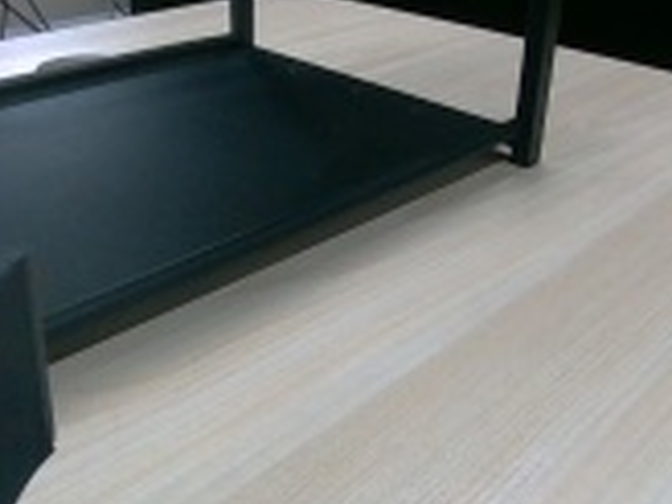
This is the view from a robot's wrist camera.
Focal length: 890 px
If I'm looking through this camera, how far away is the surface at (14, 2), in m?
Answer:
~1.724 metres
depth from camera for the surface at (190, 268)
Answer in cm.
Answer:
~28.8 centimetres
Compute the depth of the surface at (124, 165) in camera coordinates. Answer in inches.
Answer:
~14.4 inches
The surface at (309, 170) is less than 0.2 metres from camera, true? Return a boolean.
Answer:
false
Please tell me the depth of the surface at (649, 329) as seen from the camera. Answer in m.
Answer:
~0.286 metres
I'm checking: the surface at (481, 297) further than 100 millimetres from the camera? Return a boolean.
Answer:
true
